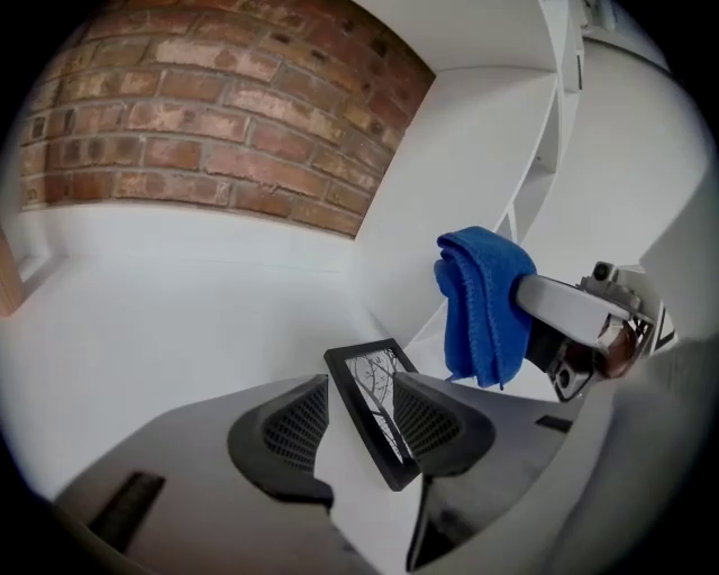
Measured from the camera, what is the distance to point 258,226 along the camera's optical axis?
24.0 cm

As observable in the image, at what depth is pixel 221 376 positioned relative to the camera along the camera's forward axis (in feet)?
0.372

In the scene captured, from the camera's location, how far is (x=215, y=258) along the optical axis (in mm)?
224

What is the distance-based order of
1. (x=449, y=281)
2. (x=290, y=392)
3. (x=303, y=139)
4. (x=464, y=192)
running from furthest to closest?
(x=303, y=139), (x=464, y=192), (x=449, y=281), (x=290, y=392)

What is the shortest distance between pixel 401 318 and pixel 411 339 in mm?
36

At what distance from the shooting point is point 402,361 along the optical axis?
214mm

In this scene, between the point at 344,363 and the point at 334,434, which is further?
the point at 344,363

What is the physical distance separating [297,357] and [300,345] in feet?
0.057

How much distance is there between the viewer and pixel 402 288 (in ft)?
0.839

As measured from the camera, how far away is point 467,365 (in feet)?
0.356

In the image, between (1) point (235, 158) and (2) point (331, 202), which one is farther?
(2) point (331, 202)

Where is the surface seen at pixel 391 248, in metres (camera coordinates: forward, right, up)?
(0.276, 0.053, 0.064)

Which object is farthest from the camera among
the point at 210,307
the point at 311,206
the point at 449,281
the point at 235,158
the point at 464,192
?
the point at 311,206

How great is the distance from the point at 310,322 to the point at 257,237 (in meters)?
0.167

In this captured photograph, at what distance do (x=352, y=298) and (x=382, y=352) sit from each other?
12.9 centimetres

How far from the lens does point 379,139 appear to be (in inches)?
12.31

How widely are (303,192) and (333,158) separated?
0.094 meters

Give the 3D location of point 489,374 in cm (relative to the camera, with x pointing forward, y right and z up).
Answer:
(9.8, 9.5, -6.4)

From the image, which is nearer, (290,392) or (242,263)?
(290,392)

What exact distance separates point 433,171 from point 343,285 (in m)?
0.258

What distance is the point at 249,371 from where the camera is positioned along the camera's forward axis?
0.431 ft

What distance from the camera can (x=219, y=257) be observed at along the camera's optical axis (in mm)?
227

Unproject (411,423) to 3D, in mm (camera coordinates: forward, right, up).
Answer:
(83, 31, -82)
